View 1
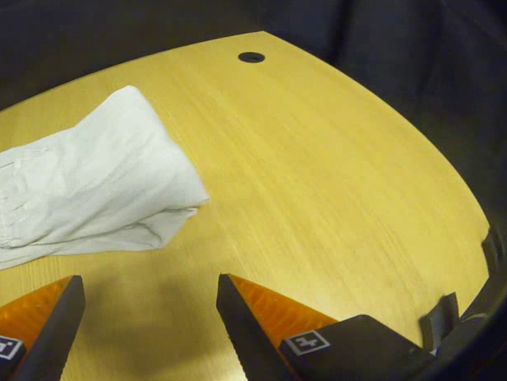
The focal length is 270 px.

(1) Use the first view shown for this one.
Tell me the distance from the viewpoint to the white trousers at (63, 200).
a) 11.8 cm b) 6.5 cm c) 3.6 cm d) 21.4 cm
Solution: d) 21.4 cm
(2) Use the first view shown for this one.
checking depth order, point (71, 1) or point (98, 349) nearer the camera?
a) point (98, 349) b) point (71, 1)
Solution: a) point (98, 349)
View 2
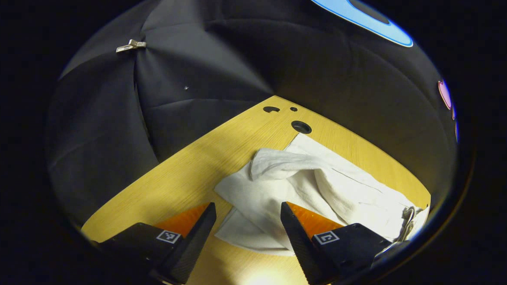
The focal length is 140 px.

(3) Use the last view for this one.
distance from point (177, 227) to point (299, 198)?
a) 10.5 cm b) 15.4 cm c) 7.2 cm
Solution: b) 15.4 cm
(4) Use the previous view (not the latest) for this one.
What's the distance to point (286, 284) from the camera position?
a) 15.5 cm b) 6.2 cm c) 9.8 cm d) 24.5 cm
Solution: d) 24.5 cm
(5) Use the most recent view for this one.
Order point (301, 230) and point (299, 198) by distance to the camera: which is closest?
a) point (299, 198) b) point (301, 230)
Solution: b) point (301, 230)
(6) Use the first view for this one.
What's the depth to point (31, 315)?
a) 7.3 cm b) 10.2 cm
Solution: a) 7.3 cm
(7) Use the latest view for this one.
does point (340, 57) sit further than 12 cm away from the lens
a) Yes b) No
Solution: a) Yes
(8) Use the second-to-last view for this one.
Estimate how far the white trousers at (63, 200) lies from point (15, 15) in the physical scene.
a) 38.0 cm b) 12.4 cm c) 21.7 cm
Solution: a) 38.0 cm
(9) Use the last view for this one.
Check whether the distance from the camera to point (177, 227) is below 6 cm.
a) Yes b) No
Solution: b) No
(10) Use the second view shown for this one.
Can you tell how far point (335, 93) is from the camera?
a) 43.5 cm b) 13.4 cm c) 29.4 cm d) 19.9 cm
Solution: c) 29.4 cm
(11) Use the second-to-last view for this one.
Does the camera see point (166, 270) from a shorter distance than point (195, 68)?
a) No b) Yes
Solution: b) Yes
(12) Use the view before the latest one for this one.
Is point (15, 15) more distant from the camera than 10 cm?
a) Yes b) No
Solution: a) Yes
